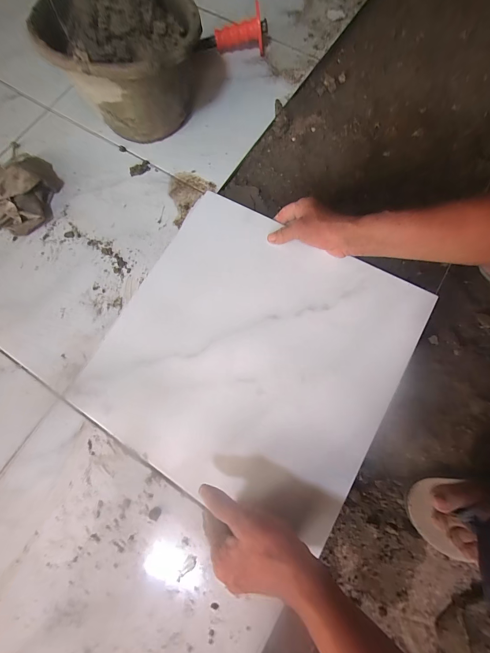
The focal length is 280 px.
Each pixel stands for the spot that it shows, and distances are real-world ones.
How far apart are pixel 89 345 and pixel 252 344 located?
25.2 centimetres

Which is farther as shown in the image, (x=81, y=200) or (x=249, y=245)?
(x=81, y=200)

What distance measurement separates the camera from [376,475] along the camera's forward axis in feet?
1.38

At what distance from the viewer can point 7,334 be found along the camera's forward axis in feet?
1.43

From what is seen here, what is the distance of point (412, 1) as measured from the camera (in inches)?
24.28

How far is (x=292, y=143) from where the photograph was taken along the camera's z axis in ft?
1.75

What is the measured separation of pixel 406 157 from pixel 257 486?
2.076 ft

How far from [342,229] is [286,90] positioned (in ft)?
1.30

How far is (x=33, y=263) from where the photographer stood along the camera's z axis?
464 millimetres

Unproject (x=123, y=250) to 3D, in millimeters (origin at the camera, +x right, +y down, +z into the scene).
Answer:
(-205, -131, 463)

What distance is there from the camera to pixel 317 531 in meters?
0.35

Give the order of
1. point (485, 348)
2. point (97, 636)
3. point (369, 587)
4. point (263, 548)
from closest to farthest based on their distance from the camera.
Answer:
1. point (263, 548)
2. point (97, 636)
3. point (369, 587)
4. point (485, 348)

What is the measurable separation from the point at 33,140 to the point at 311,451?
0.73 meters

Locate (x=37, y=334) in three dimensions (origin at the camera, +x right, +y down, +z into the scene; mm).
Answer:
(-324, 10, 438)

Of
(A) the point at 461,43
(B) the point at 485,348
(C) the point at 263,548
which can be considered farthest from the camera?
(A) the point at 461,43

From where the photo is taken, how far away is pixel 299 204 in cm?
39.3

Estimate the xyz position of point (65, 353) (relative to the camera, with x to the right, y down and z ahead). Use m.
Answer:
(-0.276, 0.039, 0.433)

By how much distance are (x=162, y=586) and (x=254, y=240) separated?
1.561 feet

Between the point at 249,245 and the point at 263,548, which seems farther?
the point at 249,245

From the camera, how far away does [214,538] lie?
1.050 feet

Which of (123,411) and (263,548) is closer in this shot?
(263,548)

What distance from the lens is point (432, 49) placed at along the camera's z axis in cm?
59.1

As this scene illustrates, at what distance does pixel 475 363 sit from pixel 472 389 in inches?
1.62
